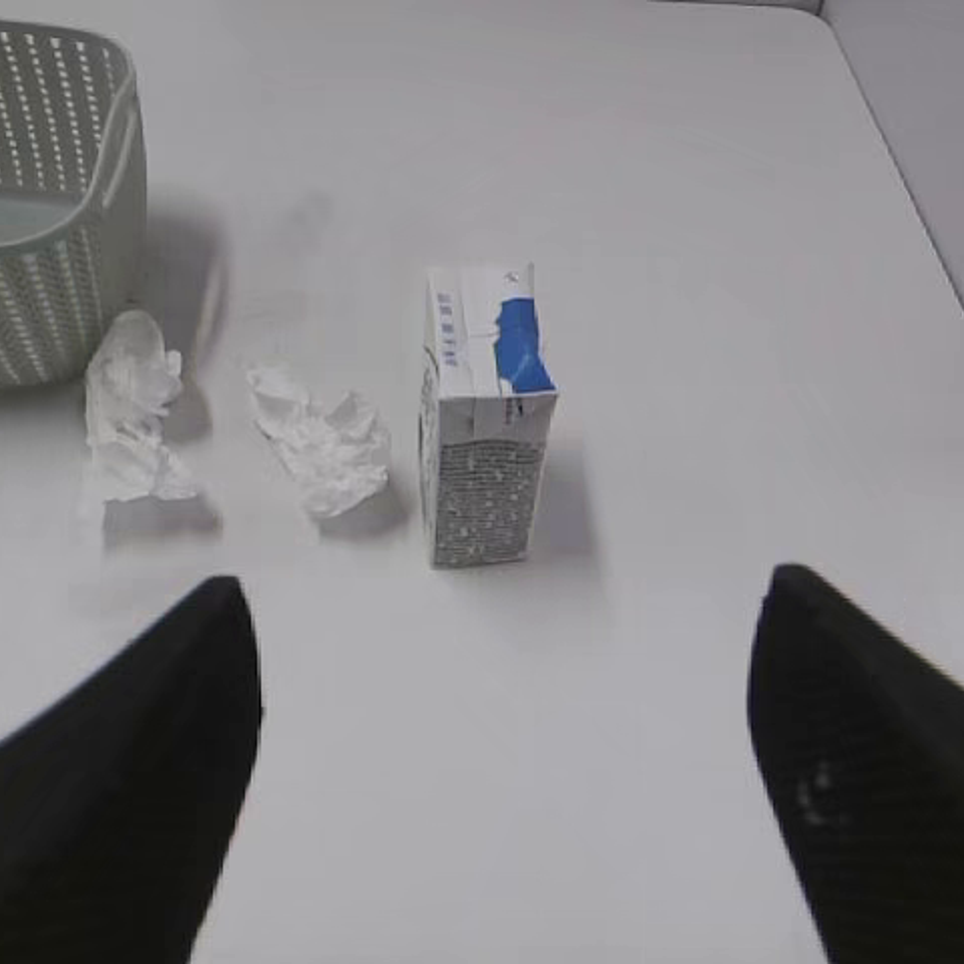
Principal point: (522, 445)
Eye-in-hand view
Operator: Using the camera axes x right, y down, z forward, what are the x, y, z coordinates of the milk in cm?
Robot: (-1.3, -0.7, 32.2)
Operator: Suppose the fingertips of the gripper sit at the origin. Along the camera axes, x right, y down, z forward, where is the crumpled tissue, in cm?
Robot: (-7.9, -2.7, 27.1)
